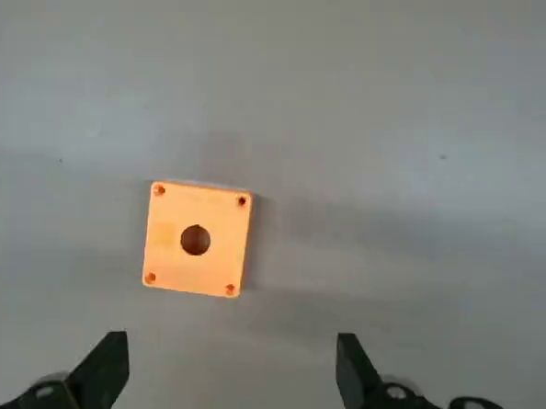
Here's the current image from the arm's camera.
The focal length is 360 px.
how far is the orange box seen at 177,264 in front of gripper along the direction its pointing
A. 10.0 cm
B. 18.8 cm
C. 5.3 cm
A.
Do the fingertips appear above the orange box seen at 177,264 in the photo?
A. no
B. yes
A.
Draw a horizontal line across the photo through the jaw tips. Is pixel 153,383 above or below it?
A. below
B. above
A.
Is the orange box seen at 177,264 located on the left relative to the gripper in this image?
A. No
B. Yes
B.
